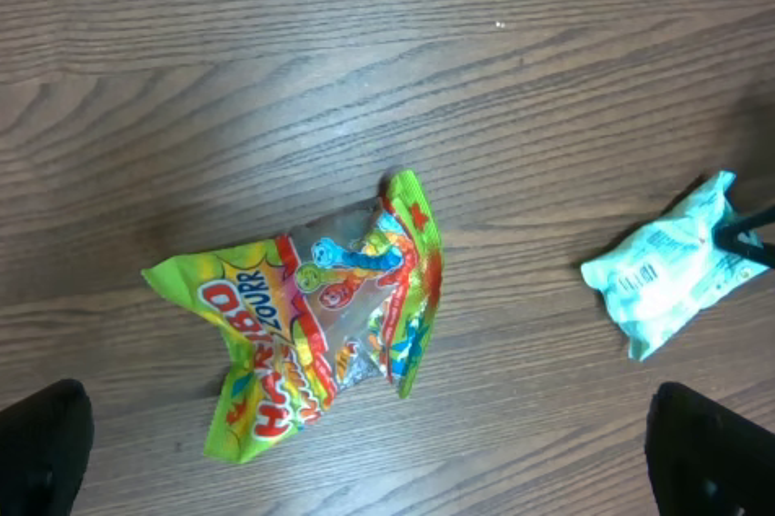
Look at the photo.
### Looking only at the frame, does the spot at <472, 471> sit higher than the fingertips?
No.

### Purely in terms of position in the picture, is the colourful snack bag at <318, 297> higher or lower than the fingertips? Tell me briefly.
In the picture, the colourful snack bag at <318, 297> appears higher than the fingertips.

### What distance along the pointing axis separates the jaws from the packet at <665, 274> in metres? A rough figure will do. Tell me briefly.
About 0.23 metres along the axis.

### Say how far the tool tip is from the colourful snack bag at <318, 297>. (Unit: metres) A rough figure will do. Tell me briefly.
About 0.19 metres from the colourful snack bag at <318, 297>.

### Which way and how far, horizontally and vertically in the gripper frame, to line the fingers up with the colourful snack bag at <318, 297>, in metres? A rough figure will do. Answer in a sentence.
The alignment correction needed for the colourful snack bag at <318, 297> in gripper coordinates is 0.02 metres left and 0.09 metres down.

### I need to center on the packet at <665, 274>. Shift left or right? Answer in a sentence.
The answer is right.

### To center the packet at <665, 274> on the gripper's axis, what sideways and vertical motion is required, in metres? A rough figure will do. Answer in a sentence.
To line the gripper up with the packet at <665, 274> in its own frame, it should move 0.20 metres right and 0.11 metres down.

